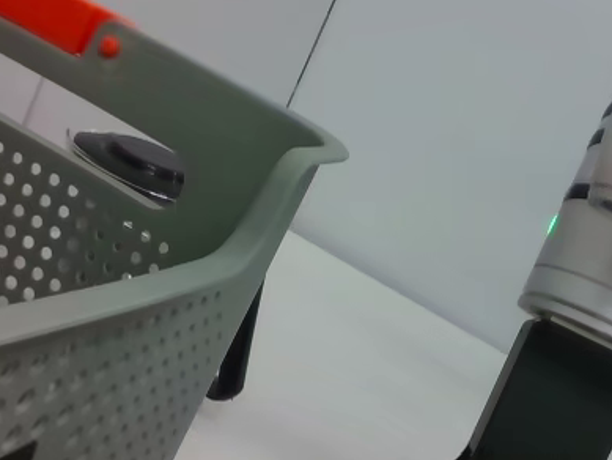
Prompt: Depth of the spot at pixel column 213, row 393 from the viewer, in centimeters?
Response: 51.4 cm or so.

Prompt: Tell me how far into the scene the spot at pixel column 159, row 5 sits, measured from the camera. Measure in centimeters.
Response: I'd say 99.0 cm.

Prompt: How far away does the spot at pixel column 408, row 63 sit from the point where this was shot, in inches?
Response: Around 35.3 in.

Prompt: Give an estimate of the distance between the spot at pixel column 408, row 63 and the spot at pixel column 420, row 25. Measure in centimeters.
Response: Around 3.6 cm.

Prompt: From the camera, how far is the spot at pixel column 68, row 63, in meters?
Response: About 0.416 m from the camera.

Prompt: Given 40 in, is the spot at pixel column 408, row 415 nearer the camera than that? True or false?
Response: True

